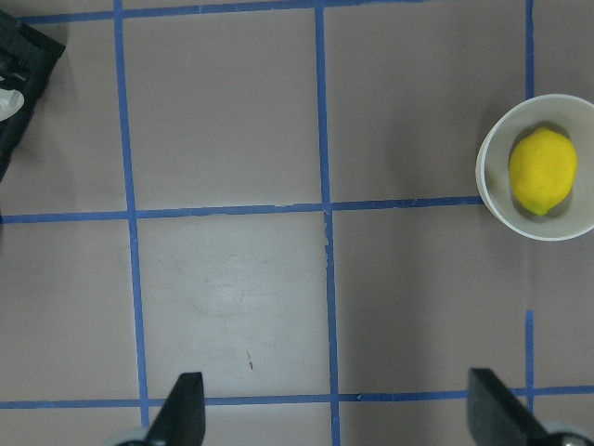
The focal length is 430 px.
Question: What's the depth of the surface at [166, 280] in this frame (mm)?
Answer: It's about 535 millimetres away.

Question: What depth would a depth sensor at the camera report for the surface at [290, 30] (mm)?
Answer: Roughly 507 millimetres.

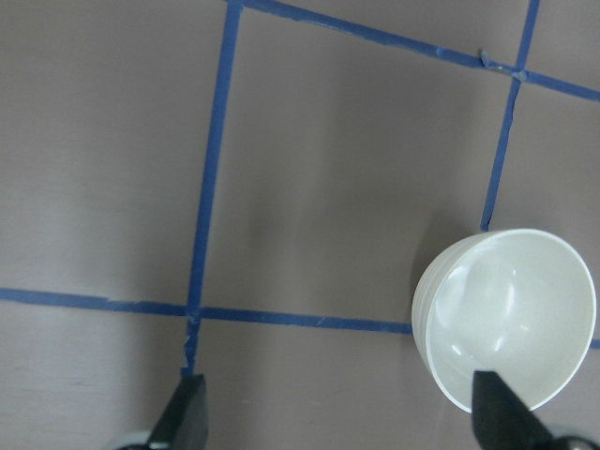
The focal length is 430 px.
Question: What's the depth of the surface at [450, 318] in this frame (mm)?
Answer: It's about 392 millimetres away.

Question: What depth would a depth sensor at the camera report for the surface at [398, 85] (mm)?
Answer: Roughly 353 millimetres.

